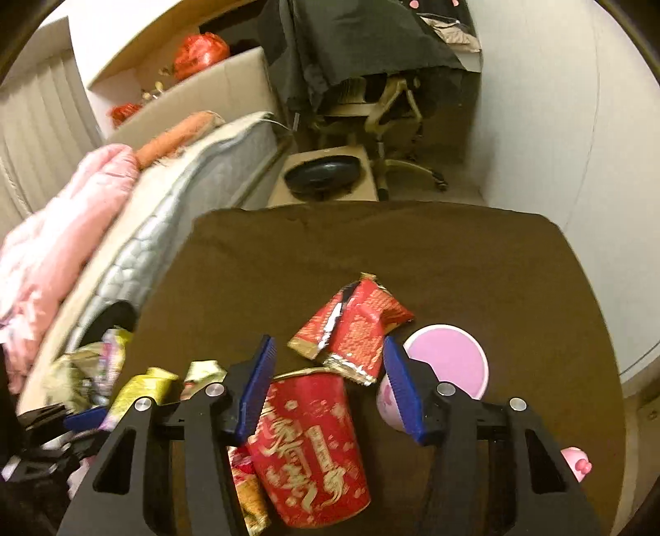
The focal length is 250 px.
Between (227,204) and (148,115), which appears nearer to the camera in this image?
(227,204)

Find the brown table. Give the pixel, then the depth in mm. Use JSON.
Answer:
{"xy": [371, 248], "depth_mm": 259}

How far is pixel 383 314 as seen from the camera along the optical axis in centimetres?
17.4

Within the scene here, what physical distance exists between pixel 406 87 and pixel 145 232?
2.893 feet

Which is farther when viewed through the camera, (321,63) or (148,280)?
(321,63)

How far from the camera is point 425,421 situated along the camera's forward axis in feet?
0.211

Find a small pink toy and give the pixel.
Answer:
(576, 464)

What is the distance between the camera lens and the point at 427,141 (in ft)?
4.459

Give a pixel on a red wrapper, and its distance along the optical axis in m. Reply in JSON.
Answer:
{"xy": [359, 326], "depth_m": 0.169}

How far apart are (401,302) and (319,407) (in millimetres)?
128

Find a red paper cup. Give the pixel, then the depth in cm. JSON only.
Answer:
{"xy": [309, 454], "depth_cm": 9.9}

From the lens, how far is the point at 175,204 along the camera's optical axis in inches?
19.36

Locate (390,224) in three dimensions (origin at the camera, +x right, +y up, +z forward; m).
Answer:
(0.068, 0.060, 0.279)

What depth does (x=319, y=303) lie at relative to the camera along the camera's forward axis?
223 millimetres

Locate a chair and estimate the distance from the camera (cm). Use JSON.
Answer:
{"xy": [375, 124], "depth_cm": 77.6}

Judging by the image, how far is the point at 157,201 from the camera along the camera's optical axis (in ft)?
1.591

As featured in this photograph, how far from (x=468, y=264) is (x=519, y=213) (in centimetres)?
15.7

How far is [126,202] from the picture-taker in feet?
1.981

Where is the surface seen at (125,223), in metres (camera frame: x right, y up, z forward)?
(-0.507, 0.132, 0.471)

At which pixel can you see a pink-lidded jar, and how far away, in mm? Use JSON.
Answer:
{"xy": [448, 363], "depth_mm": 112}

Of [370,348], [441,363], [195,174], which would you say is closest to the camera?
[441,363]

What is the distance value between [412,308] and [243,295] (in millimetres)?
158

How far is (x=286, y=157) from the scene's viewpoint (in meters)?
1.105
